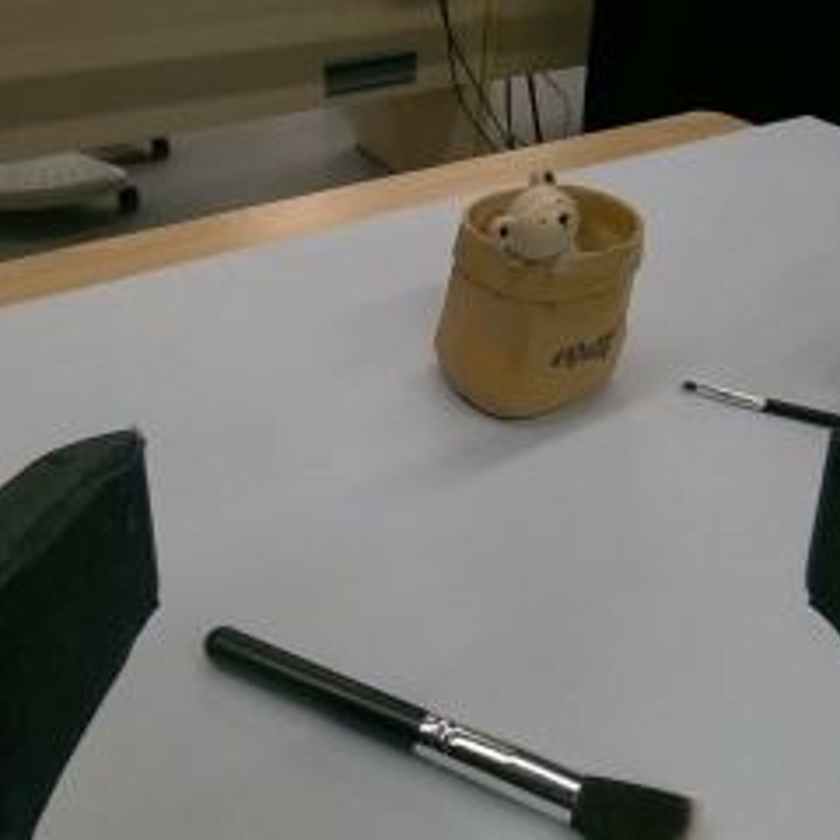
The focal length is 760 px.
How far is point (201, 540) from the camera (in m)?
0.28
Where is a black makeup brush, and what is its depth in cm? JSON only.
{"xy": [600, 803], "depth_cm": 19.7}
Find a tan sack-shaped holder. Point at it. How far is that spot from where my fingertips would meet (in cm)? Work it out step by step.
Where the fingertips would meet: pixel (468, 470), depth ≈ 11.4 cm
Tan sack-shaped holder: pixel (530, 341), depth ≈ 30.6 cm
Forward = object depth − fingertip depth = 30.6 − 11.4 = 19.2 cm
Right of the fingertips ≈ 4.1 cm
Down from the fingertips ≈ -3.9 cm
Distance = √(forward² + right² + down²) = √(19.2² + 4.1² + (-3.9)²) = 20.0 cm
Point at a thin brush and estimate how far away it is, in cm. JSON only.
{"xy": [761, 404], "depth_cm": 34.4}
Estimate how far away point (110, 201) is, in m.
1.93
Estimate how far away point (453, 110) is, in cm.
175.7
